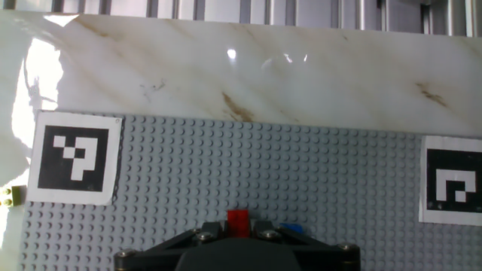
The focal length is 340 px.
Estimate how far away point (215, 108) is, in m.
0.284
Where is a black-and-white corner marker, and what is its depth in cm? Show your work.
Location: (77, 138)
Opposite edges: (69, 202), (79, 115)
Size in the image = √((79 − 69)² + (202 − 115)²) = 88 px
Real size ≈ 6.9 cm
Distance = focal length × real size ÷ size in the image = 340 × 6.9 ÷ 88 = 26.7 cm
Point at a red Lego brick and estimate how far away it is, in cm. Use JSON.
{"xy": [238, 215], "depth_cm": 25.8}
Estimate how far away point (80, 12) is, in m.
0.291
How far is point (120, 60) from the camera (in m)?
0.285
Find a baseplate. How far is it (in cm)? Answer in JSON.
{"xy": [328, 179], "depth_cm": 28.0}
